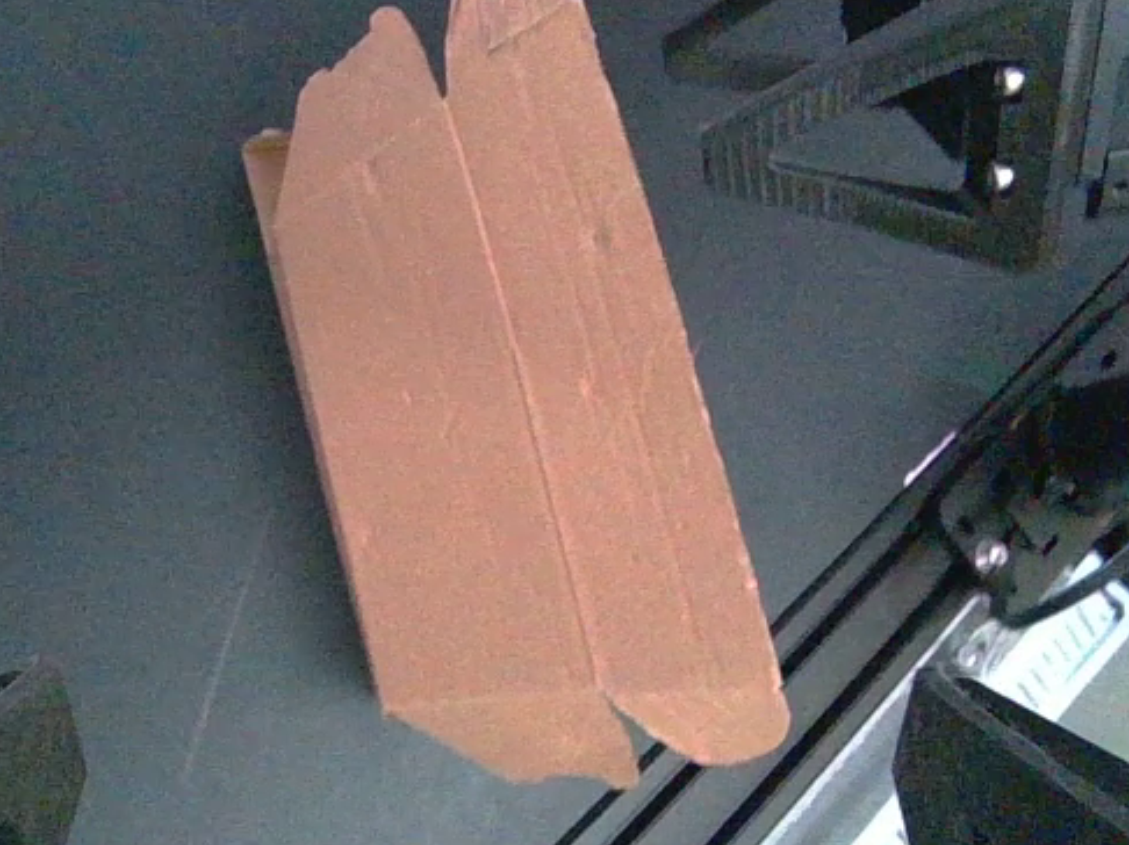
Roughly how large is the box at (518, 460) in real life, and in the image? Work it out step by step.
Actual size ≈ 24.2 cm
Opposite edges: (399, 12), (604, 779)
Size in the image = √((604 - 399)² + (779 - 12)²) = 794 px
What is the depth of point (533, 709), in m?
0.263
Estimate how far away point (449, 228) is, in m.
0.265
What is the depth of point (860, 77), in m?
0.196
